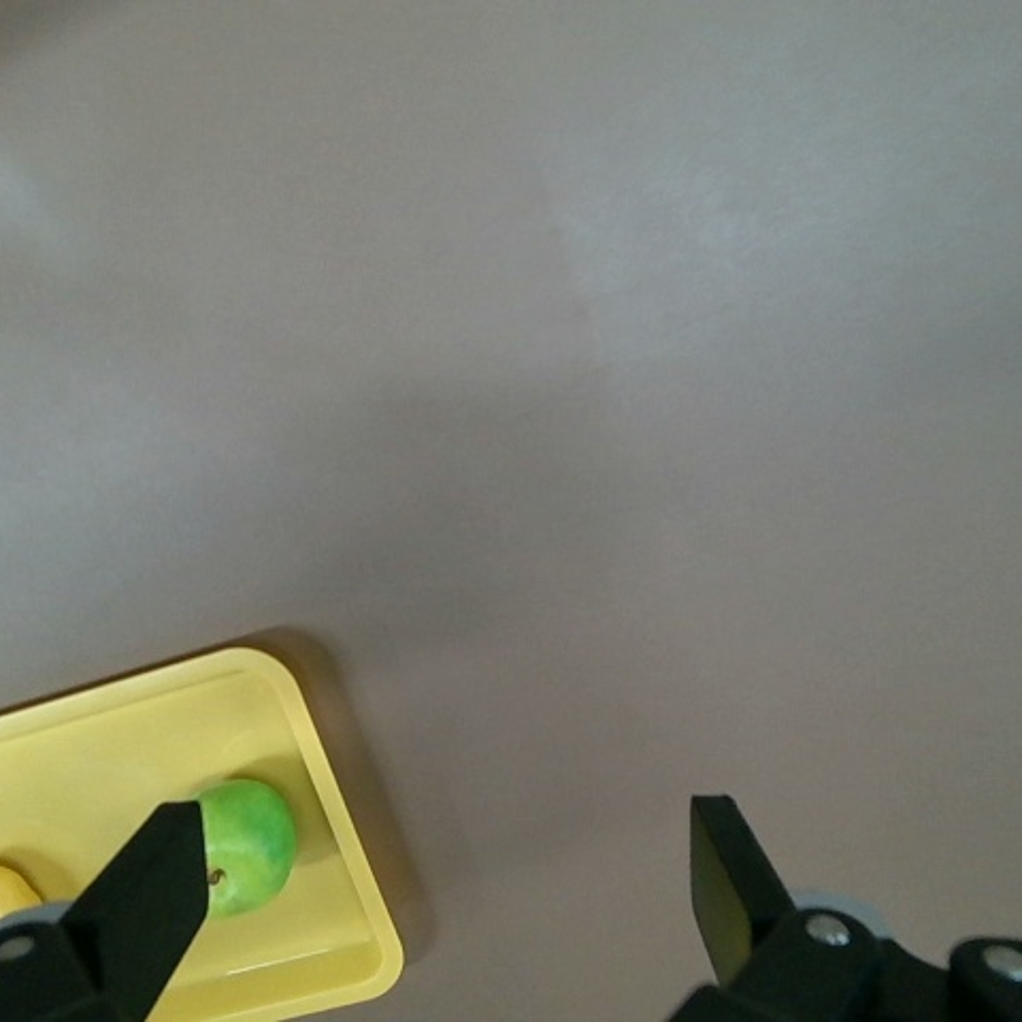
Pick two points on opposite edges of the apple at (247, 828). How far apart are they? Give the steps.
Actual size ≈ 7.6 cm
Edge pixels: (242, 780), (256, 907)
Size in pixels = √((256 - 242)² + (907 - 780)²) = 128 px
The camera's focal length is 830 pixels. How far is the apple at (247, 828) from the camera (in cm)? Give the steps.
Depth = focal length × actual size / size in pixels = 830 × 7.6 / 128 = 49.3 cm
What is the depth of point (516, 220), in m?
0.470
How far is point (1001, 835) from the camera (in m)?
0.530
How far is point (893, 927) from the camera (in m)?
0.549
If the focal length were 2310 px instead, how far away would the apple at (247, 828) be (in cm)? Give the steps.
Depth = focal length × actual size / size in pixels = 2310 × 7.6 / 128 = 137.2 cm
